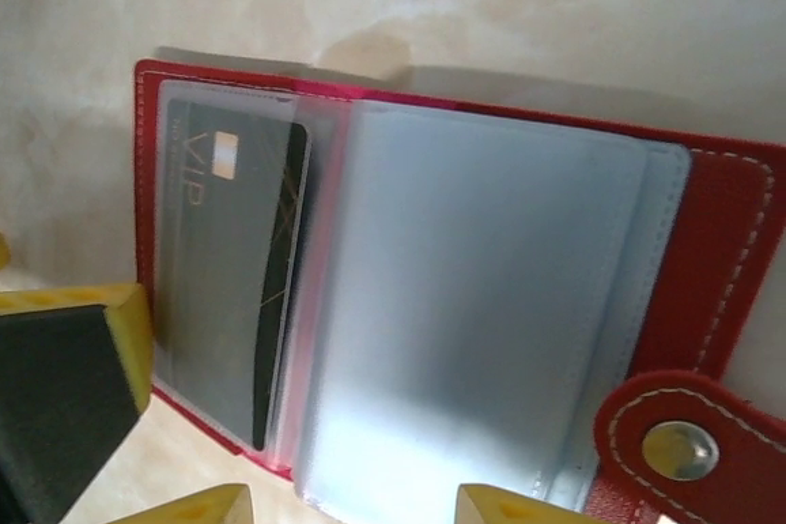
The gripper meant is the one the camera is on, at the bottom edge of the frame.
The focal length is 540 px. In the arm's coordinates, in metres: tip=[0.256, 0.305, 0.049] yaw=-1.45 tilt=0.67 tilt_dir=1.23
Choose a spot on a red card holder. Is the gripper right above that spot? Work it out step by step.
Red card holder: pixel (726, 230)
Going straight down, the gripper lands at: (420, 458)
Offset right in the image ≈ 0.048 m
Offset up in the image ≈ 0.050 m
Image right, in the arm's axes = (cos(yaw), sin(yaw)) = (cos(-1.45), sin(-1.45)) = (0.121, -0.993)
Image up, in the arm's axes = (-sin(yaw), cos(yaw)) = (0.993, 0.121)
Move = offset right × image right + offset up × image up = 0.048 × (0.121, -0.993) + 0.050 × (0.993, 0.121) = (0.055, -0.042) m
Target = tip + move = (0.256, 0.305) + (0.055, -0.042) = (0.311, 0.263) m
Length of the move = √(0.055² + (-0.042)²) = 0.069 m
Lined up (within 0.02 m)? 0.069 ≥ 0.02, so no
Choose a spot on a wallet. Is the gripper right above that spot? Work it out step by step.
Wallet: pixel (419, 296)
Going straight down, the gripper lands at: (420, 458)
Offset right in the image ≈ -0.002 m
Offset up in the image ≈ 0.035 m
Image right, in the arm's axes = (cos(yaw), sin(yaw)) = (cos(-1.45), sin(-1.45)) = (0.121, -0.993)
Image up, in the arm's axes = (-sin(yaw), cos(yaw)) = (0.993, 0.121)
Move = offset right × image right + offset up × image up = -0.002 × (0.121, -0.993) + 0.035 × (0.993, 0.121) = (0.035, 0.006) m
Target = tip + move = (0.256, 0.305) + (0.035, 0.006) = (0.291, 0.311) m
Length of the move = √(0.035² + 0.006²) = 0.036 m
Lined up (within 0.02 m)? 0.036 ≥ 0.02, so no
